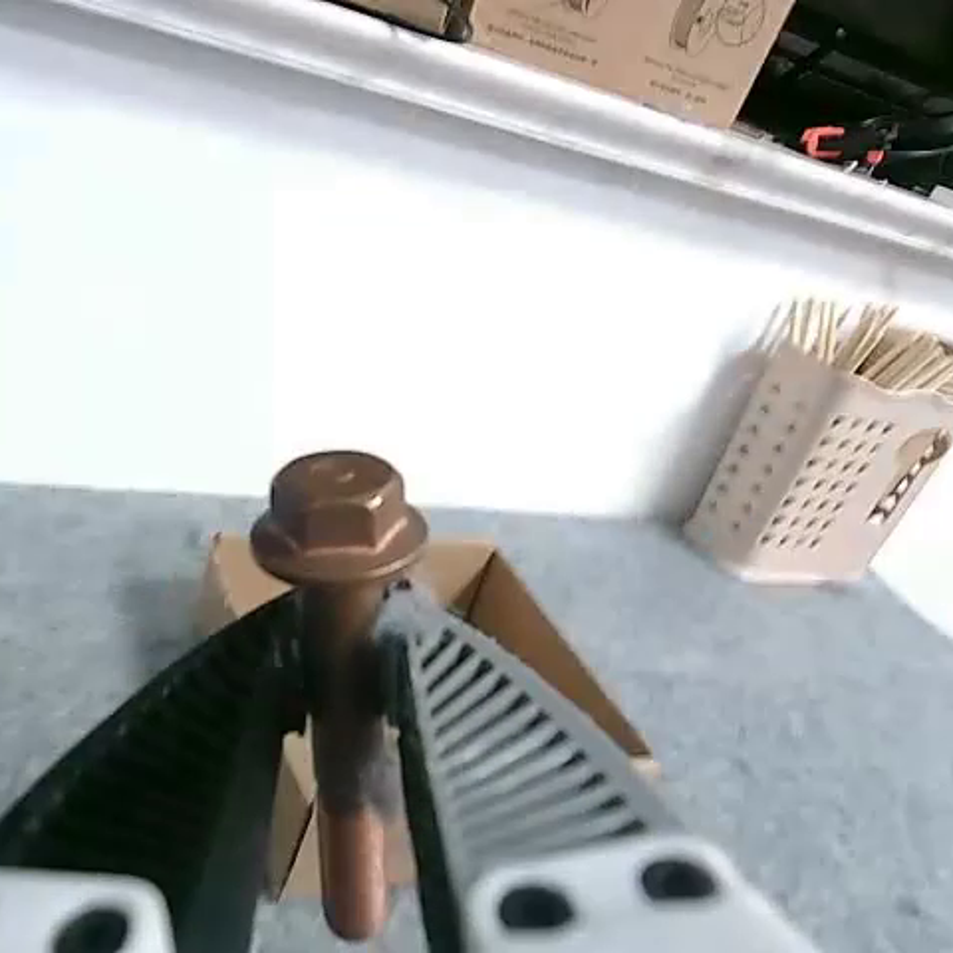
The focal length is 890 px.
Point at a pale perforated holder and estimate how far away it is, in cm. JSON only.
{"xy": [834, 465], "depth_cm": 58.1}
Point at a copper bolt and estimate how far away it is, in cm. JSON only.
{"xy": [336, 521], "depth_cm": 10.4}
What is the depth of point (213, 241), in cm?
45.0
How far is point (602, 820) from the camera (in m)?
0.082
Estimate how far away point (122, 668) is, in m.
0.385
